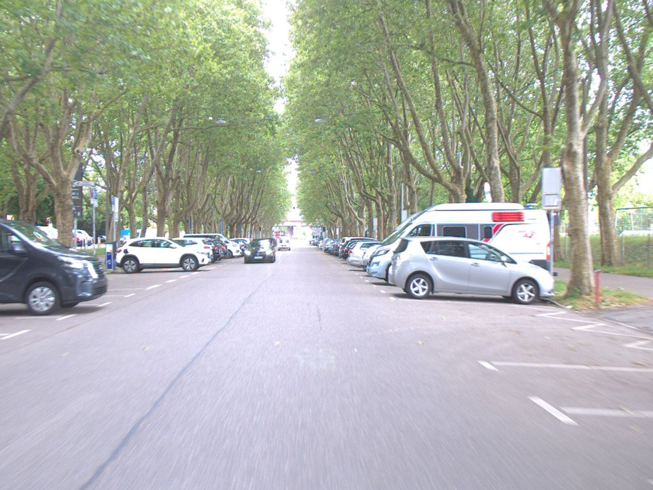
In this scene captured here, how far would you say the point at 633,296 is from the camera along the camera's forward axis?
18.2m

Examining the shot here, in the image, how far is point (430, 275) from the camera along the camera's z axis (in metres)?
18.5

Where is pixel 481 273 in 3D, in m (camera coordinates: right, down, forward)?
(4.07, 0.71, 18.18)

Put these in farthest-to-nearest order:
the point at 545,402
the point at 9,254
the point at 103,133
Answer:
the point at 103,133 → the point at 9,254 → the point at 545,402

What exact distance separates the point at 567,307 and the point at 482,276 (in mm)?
2226

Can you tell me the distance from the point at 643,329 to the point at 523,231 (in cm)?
951

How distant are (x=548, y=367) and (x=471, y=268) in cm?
955

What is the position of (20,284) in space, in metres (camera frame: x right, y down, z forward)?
(-6.25, 0.76, 14.10)

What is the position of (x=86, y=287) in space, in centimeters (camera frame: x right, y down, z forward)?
(-498, 85, 1436)

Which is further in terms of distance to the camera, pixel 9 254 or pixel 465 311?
pixel 465 311

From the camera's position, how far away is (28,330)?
11.8 m

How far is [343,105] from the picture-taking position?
50.8 metres

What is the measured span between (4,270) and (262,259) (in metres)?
29.2

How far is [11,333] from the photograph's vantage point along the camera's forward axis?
37.7 feet

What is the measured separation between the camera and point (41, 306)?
14115mm

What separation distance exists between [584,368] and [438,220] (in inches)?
564

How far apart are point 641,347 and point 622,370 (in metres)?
2.57

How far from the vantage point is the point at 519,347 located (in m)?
10.5

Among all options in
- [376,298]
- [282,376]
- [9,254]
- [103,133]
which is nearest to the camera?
[282,376]

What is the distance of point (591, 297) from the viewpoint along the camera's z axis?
18.0 meters

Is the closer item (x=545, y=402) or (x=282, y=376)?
(x=545, y=402)

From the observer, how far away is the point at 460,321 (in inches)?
531

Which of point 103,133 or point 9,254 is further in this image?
point 103,133
